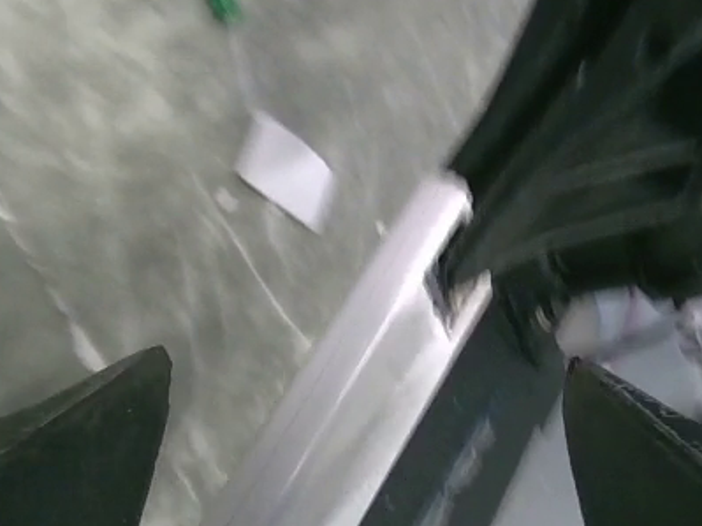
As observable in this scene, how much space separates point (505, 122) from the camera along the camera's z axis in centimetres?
17.9

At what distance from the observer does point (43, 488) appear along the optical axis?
0.096 metres

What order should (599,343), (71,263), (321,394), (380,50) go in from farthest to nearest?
(599,343)
(380,50)
(71,263)
(321,394)

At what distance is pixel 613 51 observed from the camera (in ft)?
0.529

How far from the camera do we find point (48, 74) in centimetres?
24.3

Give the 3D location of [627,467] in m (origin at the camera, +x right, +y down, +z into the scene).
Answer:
(0.043, 0.032, 0.103)

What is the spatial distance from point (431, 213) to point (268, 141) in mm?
158

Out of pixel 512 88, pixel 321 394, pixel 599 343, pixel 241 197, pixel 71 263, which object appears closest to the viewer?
pixel 321 394

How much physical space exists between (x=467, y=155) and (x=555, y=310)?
35.6 cm

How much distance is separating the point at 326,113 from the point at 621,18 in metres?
0.200

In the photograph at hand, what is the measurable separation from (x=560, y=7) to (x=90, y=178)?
0.548 ft

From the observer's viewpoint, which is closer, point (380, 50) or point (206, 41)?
point (206, 41)

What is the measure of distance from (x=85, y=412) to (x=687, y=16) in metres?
0.145

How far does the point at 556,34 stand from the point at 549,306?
1.176 feet

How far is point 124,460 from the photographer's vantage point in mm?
123

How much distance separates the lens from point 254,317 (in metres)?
0.297

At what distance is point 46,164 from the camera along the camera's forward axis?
237mm

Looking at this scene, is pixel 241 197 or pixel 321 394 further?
pixel 241 197

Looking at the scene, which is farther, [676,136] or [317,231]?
[317,231]

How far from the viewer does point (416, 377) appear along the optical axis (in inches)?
7.13

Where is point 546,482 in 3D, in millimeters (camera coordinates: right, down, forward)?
(140, 158, 479)

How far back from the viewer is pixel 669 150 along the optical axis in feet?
0.598

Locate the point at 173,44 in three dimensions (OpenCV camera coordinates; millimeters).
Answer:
(-71, -88, 285)
